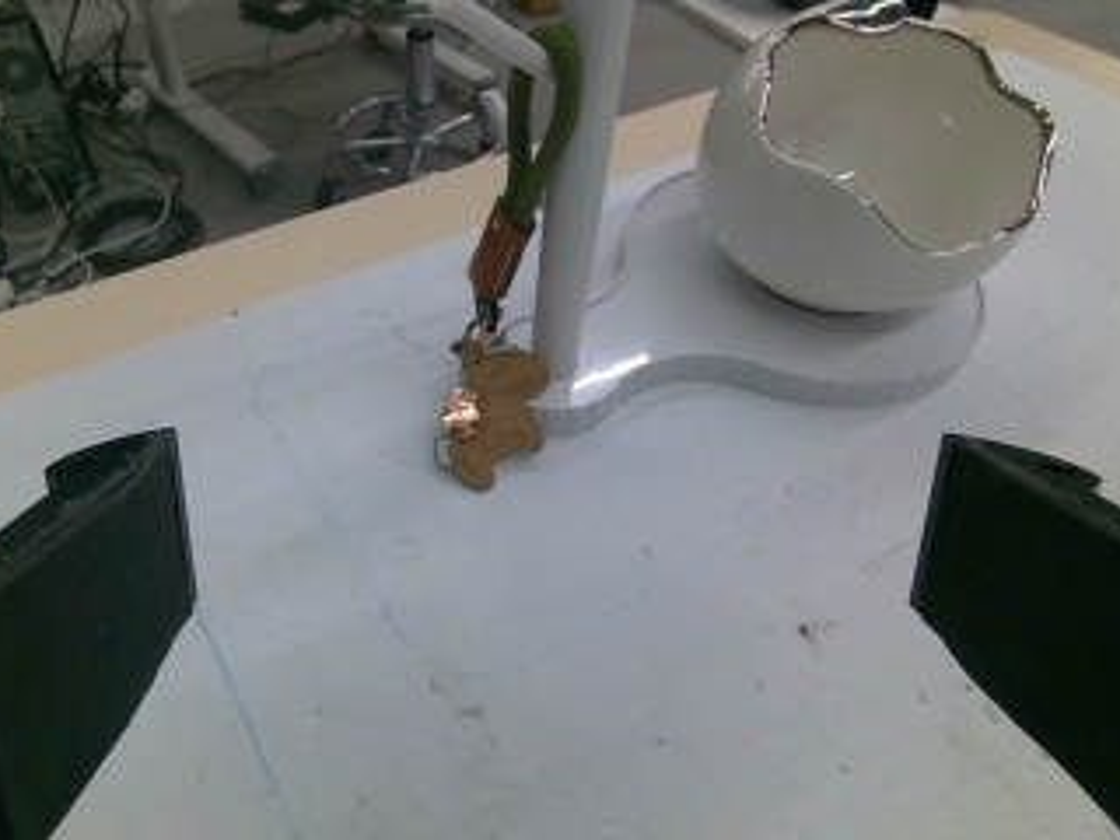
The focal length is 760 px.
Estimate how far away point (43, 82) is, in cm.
134.9
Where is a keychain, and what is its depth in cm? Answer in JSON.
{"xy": [488, 421], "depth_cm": 28.9}
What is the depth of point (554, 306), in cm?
28.1
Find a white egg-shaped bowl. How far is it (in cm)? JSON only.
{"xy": [876, 155], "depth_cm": 35.1}
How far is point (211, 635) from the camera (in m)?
0.243
